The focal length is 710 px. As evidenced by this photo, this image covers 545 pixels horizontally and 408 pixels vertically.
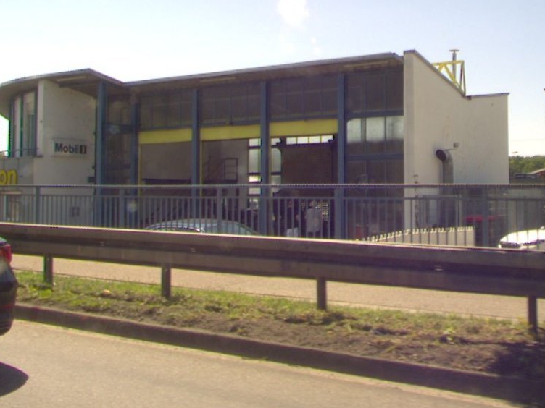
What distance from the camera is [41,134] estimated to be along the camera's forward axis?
28.0m

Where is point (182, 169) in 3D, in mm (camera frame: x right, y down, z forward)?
(-3951, -1519, 32815)

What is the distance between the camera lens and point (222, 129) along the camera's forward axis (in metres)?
26.3

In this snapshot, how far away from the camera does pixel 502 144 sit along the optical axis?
98.2 feet

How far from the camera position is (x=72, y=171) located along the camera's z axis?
95.4 ft

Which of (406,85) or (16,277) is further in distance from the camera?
(406,85)

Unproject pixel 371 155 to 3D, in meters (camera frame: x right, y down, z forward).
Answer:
(3.24, -1.50, 22.80)

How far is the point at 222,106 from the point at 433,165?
319 inches

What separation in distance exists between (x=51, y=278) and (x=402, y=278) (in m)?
4.97

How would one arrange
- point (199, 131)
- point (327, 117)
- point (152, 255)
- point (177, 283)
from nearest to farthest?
point (152, 255), point (177, 283), point (327, 117), point (199, 131)

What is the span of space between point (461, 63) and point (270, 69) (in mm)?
7448

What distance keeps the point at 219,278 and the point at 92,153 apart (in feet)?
68.8

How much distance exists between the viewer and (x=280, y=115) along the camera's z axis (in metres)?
25.1

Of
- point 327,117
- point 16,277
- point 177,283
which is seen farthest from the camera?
point 327,117

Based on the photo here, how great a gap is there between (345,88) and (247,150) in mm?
15642

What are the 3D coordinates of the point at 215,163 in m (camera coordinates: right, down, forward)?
(-2.65, -1.92, 34.69)

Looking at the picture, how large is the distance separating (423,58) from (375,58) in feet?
5.64

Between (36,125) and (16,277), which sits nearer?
(16,277)

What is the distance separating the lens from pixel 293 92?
81.0 feet

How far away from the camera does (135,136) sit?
28.6 m

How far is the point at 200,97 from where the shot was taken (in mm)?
26900

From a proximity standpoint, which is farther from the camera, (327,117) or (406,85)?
(327,117)

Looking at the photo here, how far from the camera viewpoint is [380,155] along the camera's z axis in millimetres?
22639
